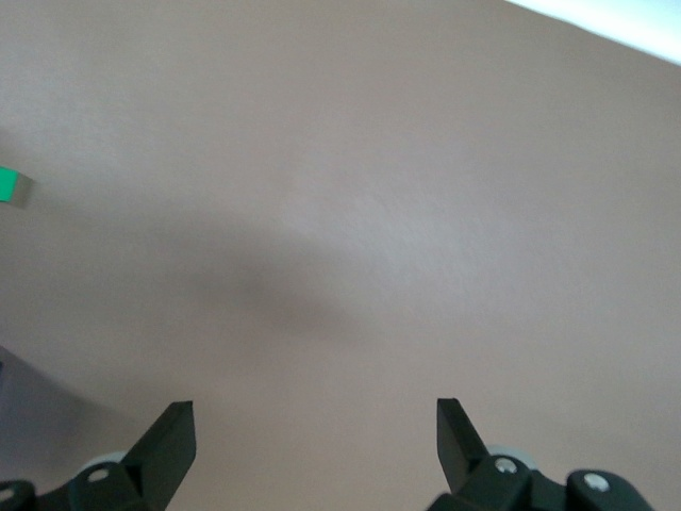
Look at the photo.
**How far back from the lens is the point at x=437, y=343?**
18.3 in

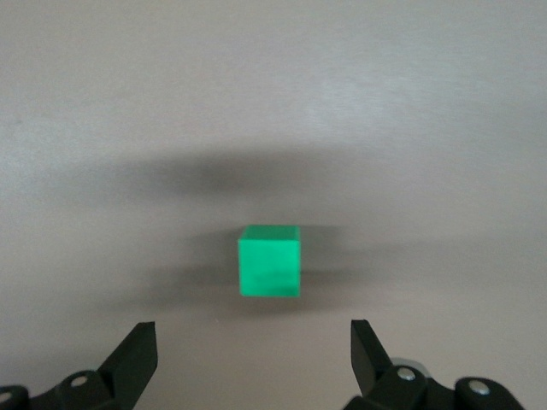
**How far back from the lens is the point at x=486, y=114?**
7.9 in

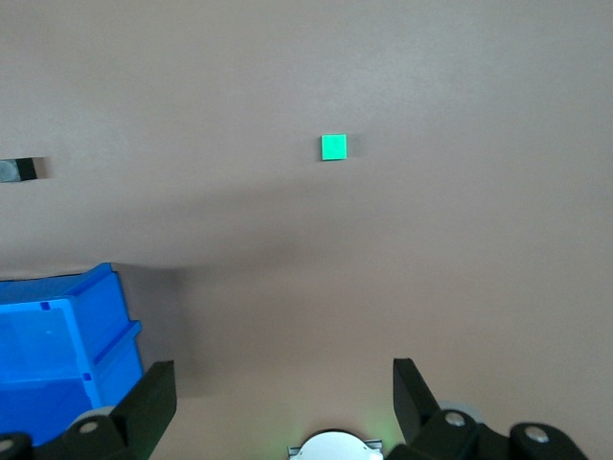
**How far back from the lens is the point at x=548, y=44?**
20.5 in

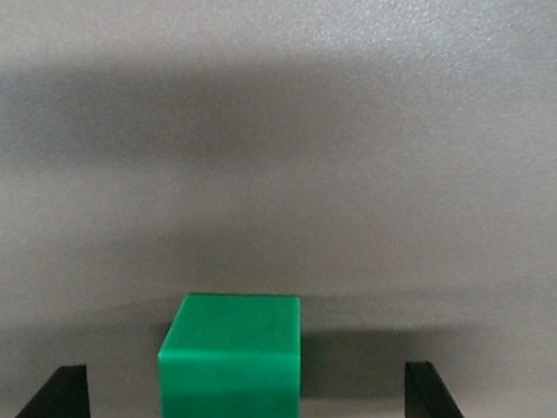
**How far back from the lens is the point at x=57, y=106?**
5.9 in

